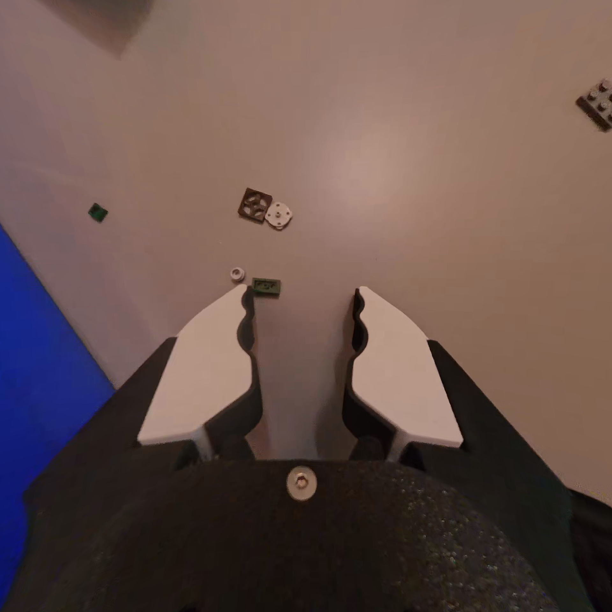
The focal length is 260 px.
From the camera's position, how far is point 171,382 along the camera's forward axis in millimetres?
73

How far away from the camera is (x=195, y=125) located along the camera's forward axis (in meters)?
0.159

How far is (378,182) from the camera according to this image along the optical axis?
151 mm

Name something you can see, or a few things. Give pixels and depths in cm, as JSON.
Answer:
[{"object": "tiny grey round stud", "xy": [237, 274], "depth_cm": 15.3}, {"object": "small dark green plate", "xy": [266, 287], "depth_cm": 14.8}, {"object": "light grey round plate", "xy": [279, 215], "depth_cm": 15.0}]

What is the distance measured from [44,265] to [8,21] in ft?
0.548

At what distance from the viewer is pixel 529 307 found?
0.142 m

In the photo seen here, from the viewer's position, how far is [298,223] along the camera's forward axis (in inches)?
6.01

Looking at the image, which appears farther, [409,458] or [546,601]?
[409,458]

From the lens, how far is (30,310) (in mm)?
135

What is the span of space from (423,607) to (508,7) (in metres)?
0.268

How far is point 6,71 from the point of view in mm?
168

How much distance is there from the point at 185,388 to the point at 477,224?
16.6cm

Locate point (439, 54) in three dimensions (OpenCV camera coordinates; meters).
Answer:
(0.080, -0.150, 0.153)

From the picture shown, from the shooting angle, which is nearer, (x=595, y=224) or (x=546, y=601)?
(x=546, y=601)

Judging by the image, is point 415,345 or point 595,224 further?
point 595,224

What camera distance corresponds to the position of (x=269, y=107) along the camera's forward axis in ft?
0.516

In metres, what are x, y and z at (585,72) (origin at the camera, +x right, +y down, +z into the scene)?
(0.160, -0.134, 0.147)

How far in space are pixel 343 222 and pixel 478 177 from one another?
8.1cm
